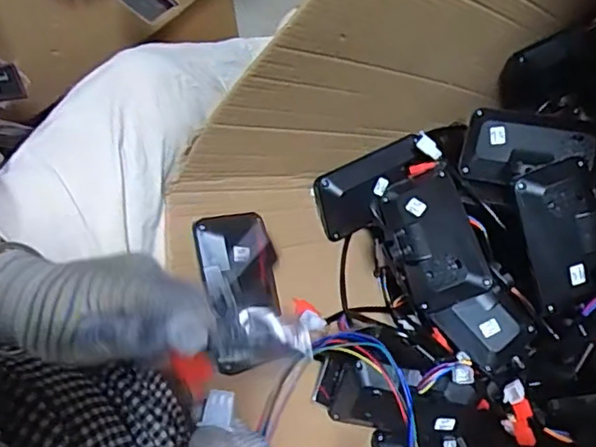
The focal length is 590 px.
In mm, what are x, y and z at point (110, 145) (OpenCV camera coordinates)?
(-170, -71, 545)

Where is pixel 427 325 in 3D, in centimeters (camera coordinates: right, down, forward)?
(15.3, 12.1, 69.3)

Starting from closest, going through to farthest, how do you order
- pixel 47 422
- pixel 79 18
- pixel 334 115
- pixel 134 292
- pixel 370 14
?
pixel 134 292 < pixel 47 422 < pixel 370 14 < pixel 79 18 < pixel 334 115

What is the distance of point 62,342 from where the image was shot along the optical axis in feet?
1.061

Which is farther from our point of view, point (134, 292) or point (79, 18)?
point (79, 18)

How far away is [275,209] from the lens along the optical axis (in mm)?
684

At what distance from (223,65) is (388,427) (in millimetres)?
454

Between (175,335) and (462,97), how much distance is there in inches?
20.97

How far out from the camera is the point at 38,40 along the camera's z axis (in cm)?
59.2

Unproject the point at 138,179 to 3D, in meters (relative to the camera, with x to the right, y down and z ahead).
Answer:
(-0.145, -0.040, 0.549)

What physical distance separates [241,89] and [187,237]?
16.6 centimetres

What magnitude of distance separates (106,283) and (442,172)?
18.96 inches

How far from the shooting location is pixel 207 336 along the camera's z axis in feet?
1.027

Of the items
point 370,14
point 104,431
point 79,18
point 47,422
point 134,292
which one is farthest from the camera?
point 79,18

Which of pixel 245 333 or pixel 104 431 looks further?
pixel 104 431

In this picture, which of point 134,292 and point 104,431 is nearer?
point 134,292

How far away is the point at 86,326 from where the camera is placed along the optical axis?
32.0 centimetres

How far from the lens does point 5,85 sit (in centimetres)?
48.1

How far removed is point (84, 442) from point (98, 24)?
1.299ft

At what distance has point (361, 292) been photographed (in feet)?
2.543

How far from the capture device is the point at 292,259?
0.702 m

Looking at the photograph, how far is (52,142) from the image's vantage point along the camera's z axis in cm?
54.4

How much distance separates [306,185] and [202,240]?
0.168 metres
